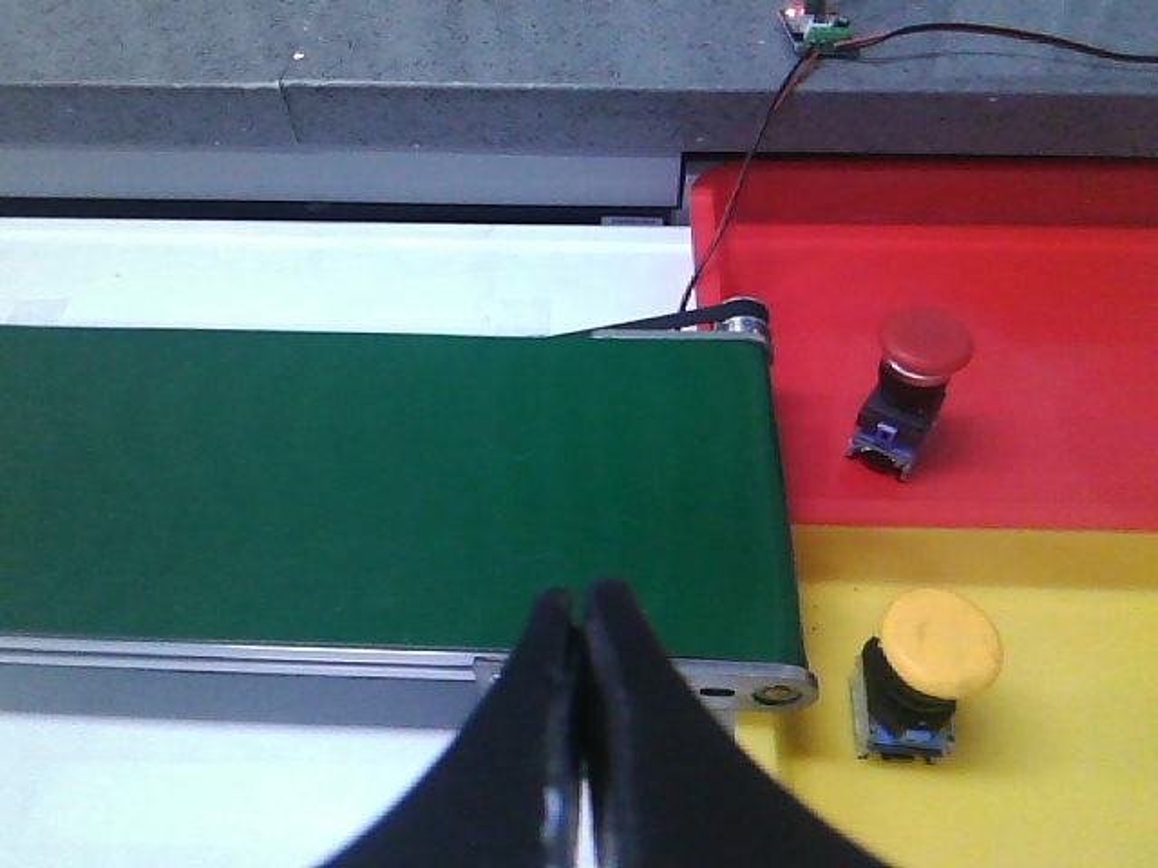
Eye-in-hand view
Query: How wide should I open the fingers to get around the red button near (927,342)? Round it. Say it as you would aloud.
Result: four centimetres
Query: i need the depth for the red button near (927,342)
Round it. Say it as you would aloud.
Result: thirty-seven centimetres
Query: what's the real distance the red tray near (1039,252) to the red button near (927,342)
Round it. Say it as you would aloud.
Result: twenty-one centimetres
Query: Roughly how far is the adjoining yellow tray near (1046,782) from the yellow button near (938,641) in the actual scene? Round it. Say it as you would aloud.
Result: nine centimetres
